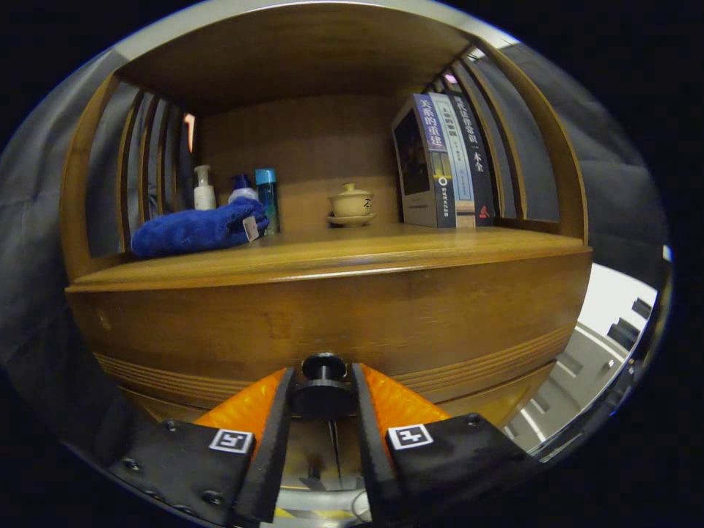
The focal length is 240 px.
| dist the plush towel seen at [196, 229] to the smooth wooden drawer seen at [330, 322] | 231 millimetres. |
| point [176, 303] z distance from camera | 122 millimetres. |
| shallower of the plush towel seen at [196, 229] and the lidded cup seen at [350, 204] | The plush towel. |
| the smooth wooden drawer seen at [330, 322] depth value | 133 millimetres. |
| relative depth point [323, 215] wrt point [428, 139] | 219 millimetres. |
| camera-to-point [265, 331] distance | 130 millimetres. |
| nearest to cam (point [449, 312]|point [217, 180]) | Point [449, 312]. |
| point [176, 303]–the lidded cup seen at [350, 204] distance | 365 millimetres. |
